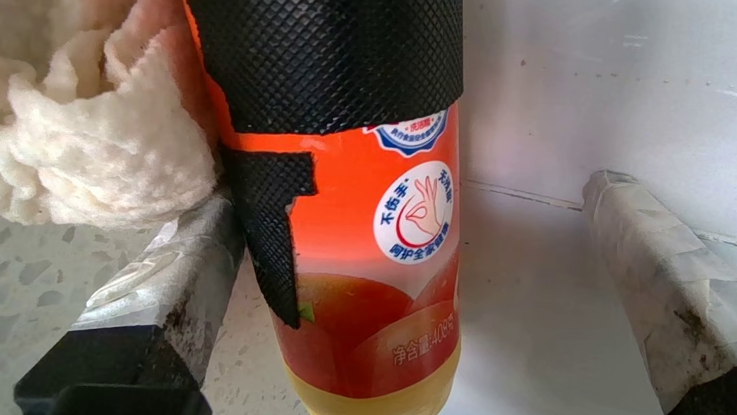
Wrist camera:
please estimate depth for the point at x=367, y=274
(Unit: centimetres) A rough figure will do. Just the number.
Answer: 10
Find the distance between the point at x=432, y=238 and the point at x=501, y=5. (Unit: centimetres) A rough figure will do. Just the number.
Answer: 7
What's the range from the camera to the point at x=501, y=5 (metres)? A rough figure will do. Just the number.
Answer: 0.12
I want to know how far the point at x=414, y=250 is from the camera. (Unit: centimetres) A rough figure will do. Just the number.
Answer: 10
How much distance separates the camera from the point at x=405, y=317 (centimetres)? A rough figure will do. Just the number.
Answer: 11
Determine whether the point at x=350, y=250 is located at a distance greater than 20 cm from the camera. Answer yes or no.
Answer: No.
